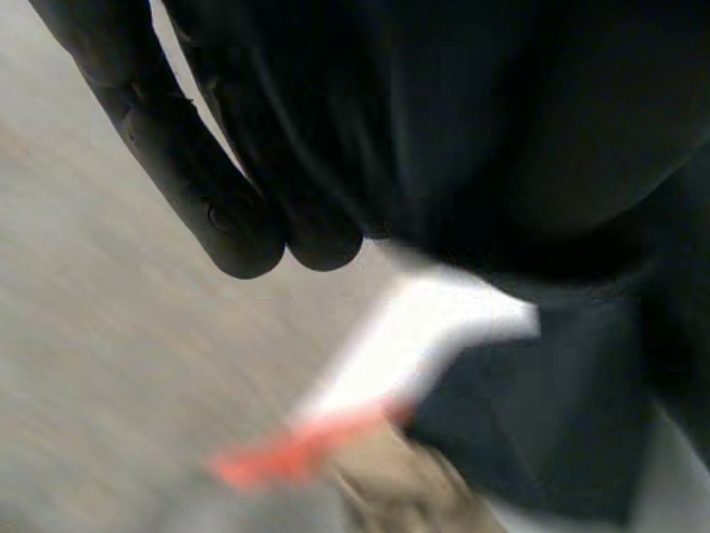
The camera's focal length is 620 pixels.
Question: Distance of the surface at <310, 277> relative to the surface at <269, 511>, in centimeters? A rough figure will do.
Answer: Roughly 36 cm.

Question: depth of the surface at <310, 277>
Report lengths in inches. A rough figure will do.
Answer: Roughly 27 in.

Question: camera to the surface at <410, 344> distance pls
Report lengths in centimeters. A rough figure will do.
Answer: Roughly 62 cm.

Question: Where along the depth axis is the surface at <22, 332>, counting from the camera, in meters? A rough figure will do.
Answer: Roughly 0.62 m.

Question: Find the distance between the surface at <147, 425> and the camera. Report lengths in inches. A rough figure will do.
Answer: Roughly 26 in.

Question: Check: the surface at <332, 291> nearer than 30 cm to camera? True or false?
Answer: False.

